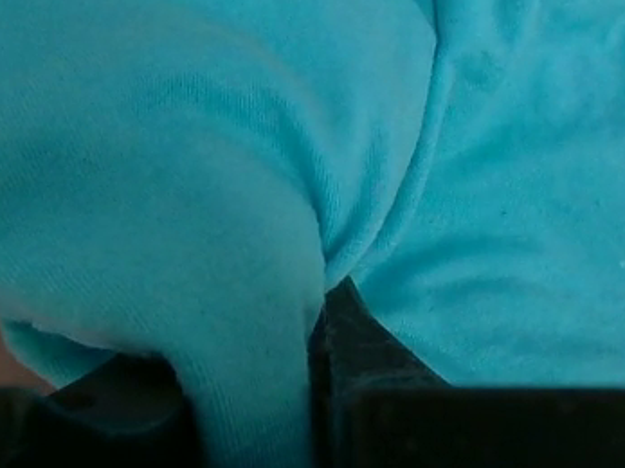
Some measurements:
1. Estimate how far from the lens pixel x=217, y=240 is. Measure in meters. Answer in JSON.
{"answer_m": 0.095}
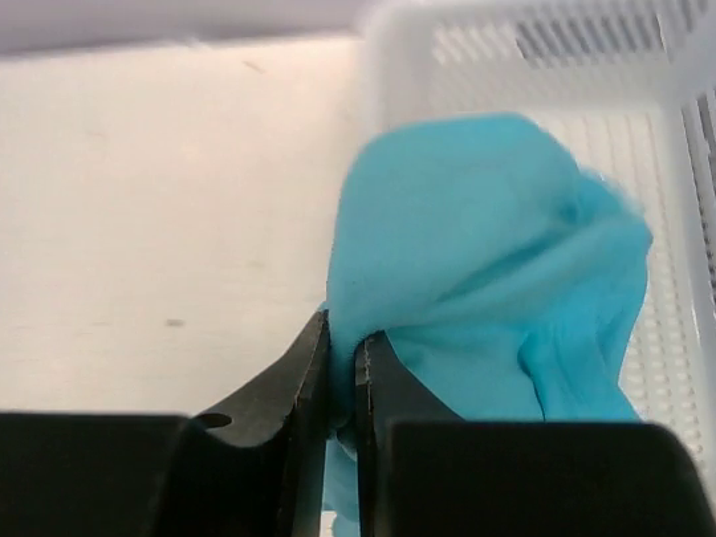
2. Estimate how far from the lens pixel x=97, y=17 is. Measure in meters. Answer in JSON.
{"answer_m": 0.382}
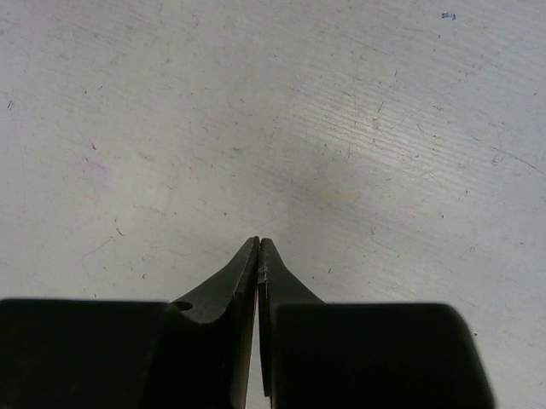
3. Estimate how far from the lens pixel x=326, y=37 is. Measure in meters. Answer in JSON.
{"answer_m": 0.178}
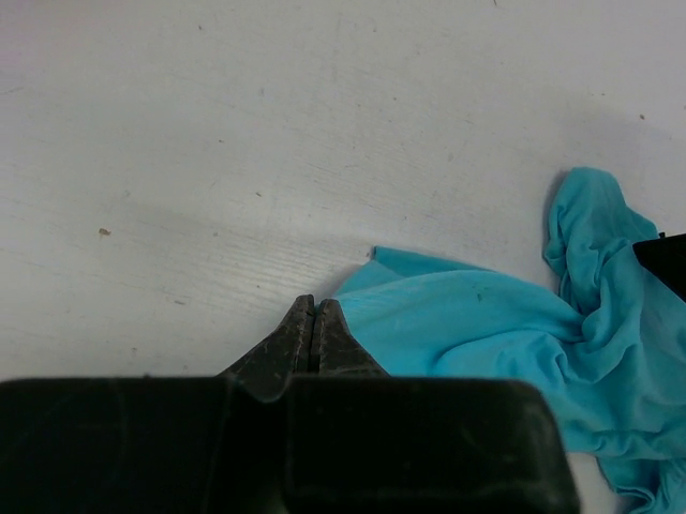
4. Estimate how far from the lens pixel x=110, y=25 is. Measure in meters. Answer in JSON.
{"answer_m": 0.294}
